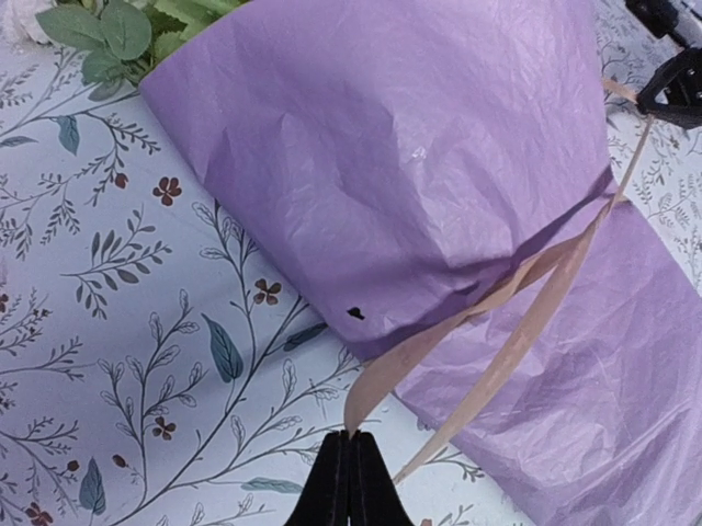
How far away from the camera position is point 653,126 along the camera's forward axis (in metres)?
0.28

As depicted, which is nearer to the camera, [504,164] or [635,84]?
[504,164]

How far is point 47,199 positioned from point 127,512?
18.2 cm

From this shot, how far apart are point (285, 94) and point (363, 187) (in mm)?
51

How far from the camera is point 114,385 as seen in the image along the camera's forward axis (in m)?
0.16

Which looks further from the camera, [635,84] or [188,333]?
[635,84]

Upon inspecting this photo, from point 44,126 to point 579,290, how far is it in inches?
13.46

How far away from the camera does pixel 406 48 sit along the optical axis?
0.13m

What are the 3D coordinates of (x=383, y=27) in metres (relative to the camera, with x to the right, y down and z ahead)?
(0.014, -0.088, 0.124)

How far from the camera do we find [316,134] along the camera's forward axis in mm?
141

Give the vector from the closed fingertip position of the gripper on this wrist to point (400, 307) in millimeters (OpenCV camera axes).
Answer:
(22, -31, 59)

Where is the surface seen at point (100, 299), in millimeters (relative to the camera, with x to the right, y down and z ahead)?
(-129, 22, 165)

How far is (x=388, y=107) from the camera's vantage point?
0.13 metres

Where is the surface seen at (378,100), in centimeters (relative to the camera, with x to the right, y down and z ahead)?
(1.1, -5.8, 12.9)

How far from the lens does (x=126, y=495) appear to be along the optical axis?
0.462 ft

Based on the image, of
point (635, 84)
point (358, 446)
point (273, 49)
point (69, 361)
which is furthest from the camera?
point (635, 84)

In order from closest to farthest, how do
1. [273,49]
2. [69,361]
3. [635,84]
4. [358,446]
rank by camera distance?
[358,446]
[273,49]
[69,361]
[635,84]

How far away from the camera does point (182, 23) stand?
0.15 metres

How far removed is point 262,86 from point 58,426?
200 millimetres

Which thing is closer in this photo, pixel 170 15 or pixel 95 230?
pixel 170 15

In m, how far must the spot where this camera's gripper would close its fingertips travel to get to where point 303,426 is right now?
0.08

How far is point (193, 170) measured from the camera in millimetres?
179

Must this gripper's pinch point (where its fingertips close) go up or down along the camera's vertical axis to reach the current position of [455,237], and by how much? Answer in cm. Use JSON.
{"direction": "up", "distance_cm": 6.0}

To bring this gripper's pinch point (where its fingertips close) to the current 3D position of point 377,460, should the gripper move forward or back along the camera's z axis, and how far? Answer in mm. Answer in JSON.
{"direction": "back", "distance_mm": 19}

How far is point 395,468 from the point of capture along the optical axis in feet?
0.55

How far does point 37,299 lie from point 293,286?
0.485 feet
